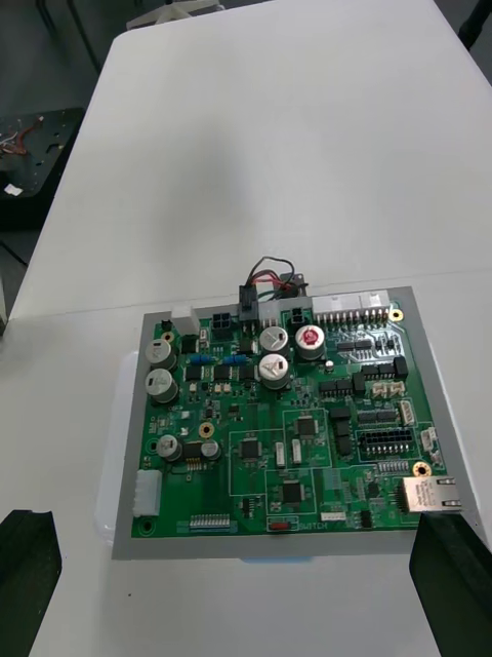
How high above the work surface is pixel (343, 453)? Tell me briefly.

Measured up from the work surface, pixel (343, 453) is at 14.3 centimetres.

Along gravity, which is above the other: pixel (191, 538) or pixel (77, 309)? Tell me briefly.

The one that's higher is pixel (191, 538).

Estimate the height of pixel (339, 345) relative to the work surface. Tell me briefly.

Relative to the work surface, the height of pixel (339, 345) is 14.2 centimetres.

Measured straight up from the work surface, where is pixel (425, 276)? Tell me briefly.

Relative to the work surface, the height of pixel (425, 276) is 0.0 centimetres.

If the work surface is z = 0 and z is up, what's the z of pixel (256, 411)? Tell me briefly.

Pixel (256, 411) is 13.9 centimetres above the work surface.

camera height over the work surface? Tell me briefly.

The camera is 37.3 centimetres above the work surface.

